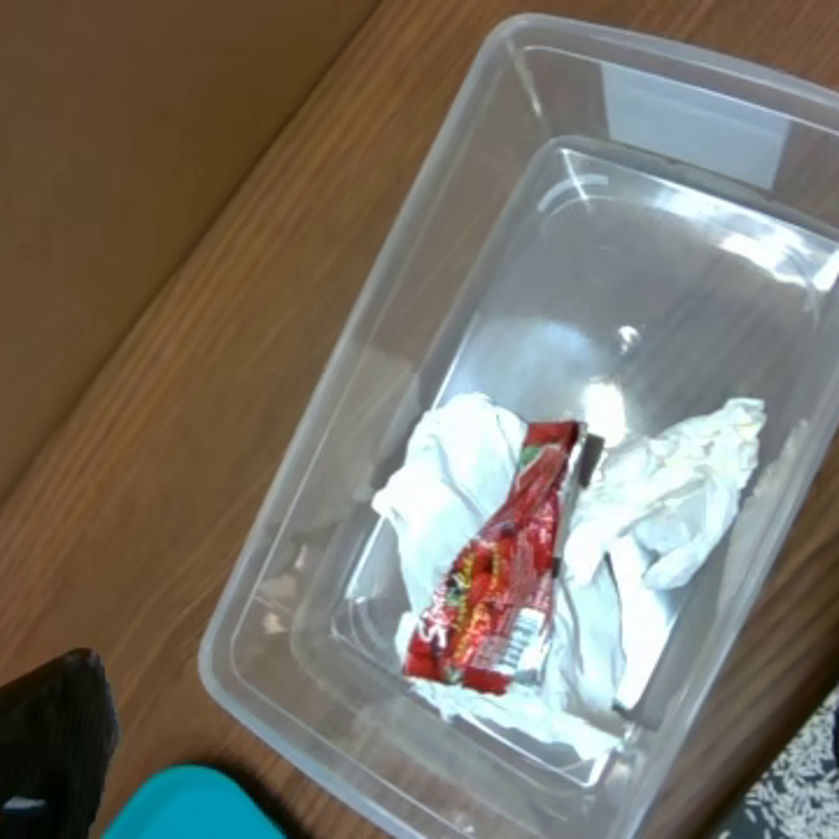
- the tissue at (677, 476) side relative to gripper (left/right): Right
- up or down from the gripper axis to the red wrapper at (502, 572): Down
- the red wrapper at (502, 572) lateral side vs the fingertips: Right
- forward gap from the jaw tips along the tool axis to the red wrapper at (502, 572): 212 mm
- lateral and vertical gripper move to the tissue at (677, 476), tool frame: 92 mm right, 96 mm down
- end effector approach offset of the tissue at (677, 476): 230 mm
